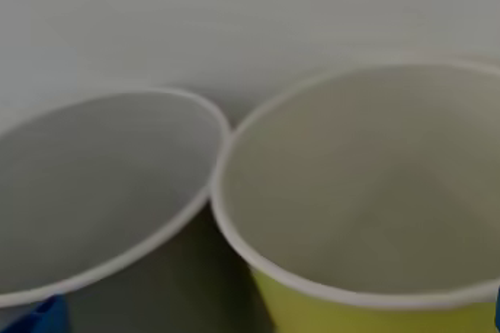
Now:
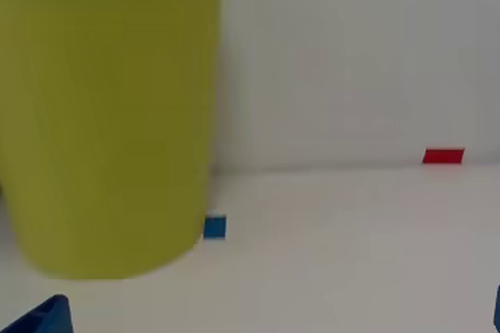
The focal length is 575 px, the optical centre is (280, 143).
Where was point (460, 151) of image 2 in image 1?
out of view
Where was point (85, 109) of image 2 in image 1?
out of view
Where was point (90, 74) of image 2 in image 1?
out of view
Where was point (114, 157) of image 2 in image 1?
out of view
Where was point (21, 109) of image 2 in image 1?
out of view
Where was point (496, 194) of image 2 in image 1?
out of view
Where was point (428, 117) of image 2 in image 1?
out of view
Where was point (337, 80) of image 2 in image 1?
out of view
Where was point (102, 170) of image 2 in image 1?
out of view
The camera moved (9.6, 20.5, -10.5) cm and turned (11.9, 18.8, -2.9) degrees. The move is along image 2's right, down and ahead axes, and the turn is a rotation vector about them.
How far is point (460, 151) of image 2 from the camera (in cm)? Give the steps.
Match in image 1: out of view, so can't triangulate
Depth ≈ 63.8 cm
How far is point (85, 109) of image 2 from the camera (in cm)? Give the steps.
Match in image 1: out of view, so can't triangulate
Depth ≈ 36.5 cm
